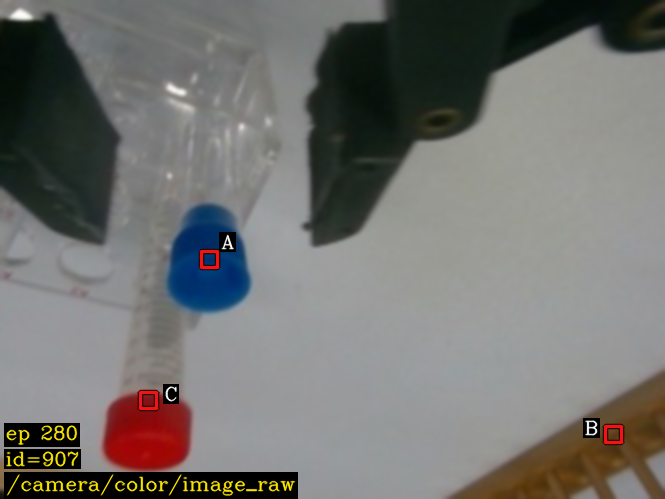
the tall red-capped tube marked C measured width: 19 mm
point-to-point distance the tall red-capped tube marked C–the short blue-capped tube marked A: 45 mm
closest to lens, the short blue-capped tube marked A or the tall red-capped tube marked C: the short blue-capped tube
